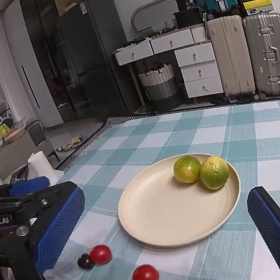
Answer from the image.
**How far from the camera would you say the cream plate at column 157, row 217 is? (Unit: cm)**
31.6 centimetres

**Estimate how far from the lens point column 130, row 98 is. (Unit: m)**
2.322 metres

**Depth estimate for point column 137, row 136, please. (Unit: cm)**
63.3 centimetres

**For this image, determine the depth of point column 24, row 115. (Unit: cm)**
328.7 centimetres

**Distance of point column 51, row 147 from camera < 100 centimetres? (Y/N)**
N

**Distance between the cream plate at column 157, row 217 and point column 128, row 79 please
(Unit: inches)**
84.4 inches

